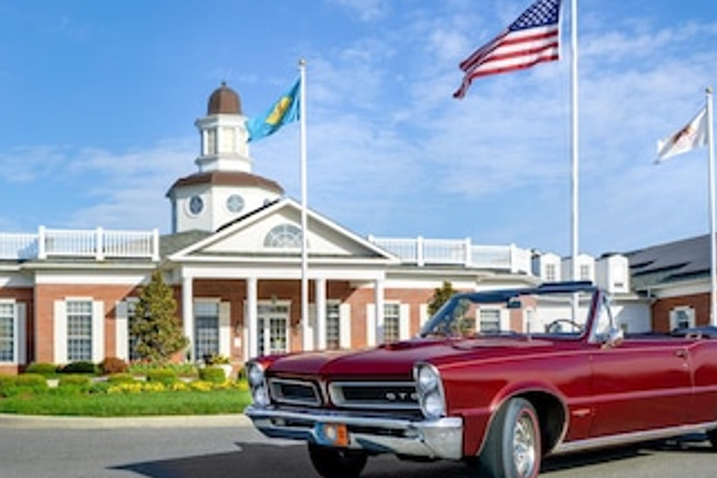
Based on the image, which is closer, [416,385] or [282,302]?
[416,385]

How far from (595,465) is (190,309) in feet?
86.4

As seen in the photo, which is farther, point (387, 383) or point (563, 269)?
point (563, 269)

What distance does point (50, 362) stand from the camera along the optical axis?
3501cm

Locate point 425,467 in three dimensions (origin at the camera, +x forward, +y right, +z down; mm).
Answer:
(10008, 666, 2302)

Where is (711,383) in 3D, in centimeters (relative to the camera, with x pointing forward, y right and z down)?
(1019, 348, 144)

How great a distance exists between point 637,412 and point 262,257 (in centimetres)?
2669

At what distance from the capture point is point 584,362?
28.3ft

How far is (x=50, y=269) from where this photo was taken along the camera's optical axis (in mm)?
35339

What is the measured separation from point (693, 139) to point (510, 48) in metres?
9.24

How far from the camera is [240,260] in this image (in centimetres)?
3494

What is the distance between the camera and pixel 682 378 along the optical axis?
9.74 metres

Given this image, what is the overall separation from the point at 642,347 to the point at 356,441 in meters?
3.16

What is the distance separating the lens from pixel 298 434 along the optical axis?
319 inches

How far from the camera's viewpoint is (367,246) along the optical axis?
36.7 m

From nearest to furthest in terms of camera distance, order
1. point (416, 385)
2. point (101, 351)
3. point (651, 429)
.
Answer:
point (416, 385) < point (651, 429) < point (101, 351)

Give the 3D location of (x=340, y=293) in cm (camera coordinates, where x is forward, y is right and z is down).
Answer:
(3874, -72, 214)

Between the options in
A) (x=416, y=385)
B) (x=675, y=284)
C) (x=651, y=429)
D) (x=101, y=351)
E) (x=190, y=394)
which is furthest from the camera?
(x=675, y=284)

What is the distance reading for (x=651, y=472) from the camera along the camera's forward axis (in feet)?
31.6

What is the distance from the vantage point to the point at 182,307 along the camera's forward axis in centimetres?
3592

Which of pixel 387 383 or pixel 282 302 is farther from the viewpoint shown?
pixel 282 302

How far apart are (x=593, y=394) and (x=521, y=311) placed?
1.43 m

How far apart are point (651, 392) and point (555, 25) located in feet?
35.9
